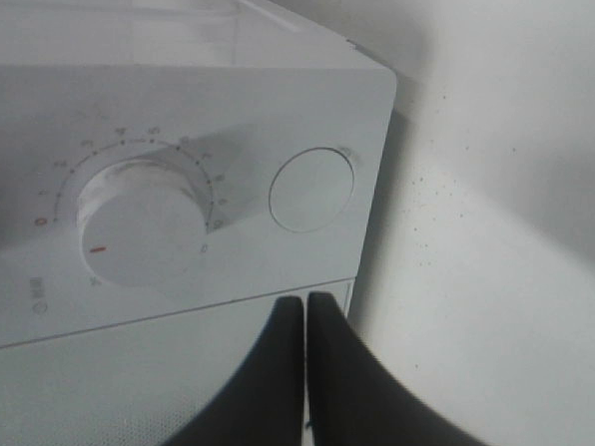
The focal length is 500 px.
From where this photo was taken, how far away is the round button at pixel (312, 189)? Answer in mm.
Approximately 180 millimetres.
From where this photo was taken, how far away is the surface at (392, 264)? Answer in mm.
Approximately 210 millimetres.
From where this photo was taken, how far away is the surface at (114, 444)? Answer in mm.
Approximately 198 millimetres.
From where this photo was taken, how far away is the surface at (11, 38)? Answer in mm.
Approximately 138 millimetres.
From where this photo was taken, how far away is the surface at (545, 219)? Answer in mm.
Approximately 141 millimetres.
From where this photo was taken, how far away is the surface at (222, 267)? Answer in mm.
Approximately 181 millimetres.
